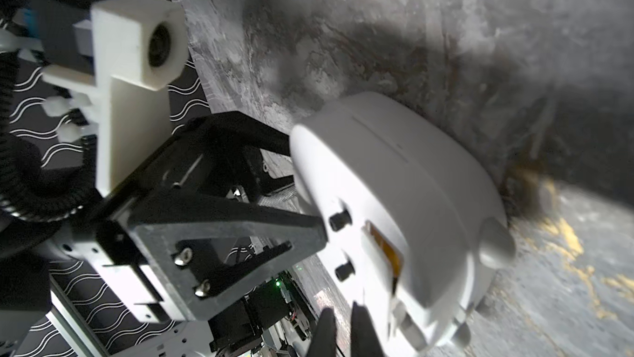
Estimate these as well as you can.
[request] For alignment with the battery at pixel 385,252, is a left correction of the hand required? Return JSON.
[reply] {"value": false}
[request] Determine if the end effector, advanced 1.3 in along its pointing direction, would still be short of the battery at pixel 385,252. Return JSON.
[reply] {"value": false}
